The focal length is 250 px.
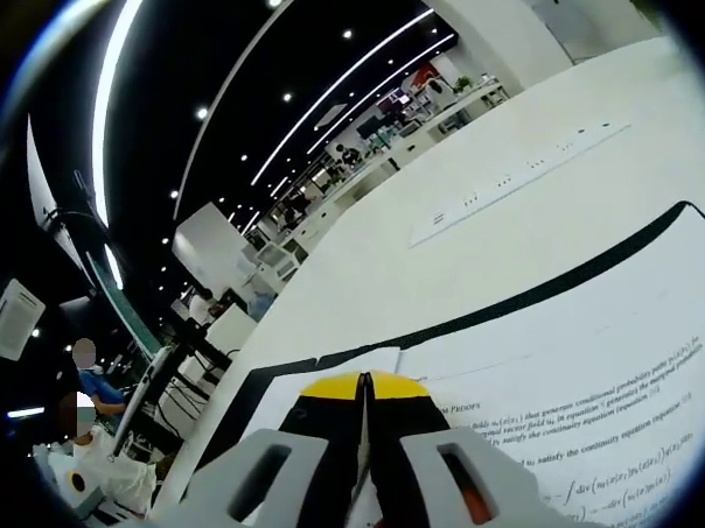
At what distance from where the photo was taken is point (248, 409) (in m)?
0.237

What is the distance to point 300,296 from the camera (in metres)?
0.451

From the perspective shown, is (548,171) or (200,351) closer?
(548,171)

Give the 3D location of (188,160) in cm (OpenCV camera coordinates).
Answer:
(-237.7, -149.9, 275.7)

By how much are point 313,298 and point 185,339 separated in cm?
34.0

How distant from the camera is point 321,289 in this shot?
1.265 feet

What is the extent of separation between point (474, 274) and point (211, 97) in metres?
3.509

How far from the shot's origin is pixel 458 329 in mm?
127

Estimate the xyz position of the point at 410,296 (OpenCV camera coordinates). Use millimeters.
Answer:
(46, 26, 192)

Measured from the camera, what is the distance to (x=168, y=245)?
4.082 m

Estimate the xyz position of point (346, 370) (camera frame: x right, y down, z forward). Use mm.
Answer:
(-5, 76, 166)

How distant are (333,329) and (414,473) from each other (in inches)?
8.24

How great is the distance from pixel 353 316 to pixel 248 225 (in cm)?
541.2

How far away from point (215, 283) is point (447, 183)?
4.448 metres

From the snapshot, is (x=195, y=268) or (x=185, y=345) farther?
(x=195, y=268)

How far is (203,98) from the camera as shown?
213.6cm

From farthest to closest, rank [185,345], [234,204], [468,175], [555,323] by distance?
1. [234,204]
2. [185,345]
3. [468,175]
4. [555,323]

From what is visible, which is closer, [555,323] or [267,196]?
[555,323]

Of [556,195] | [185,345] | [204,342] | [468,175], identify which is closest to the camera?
[556,195]

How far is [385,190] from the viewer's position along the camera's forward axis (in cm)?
69.0

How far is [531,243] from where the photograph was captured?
0.128 metres

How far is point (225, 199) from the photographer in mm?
4821

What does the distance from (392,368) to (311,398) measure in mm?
62
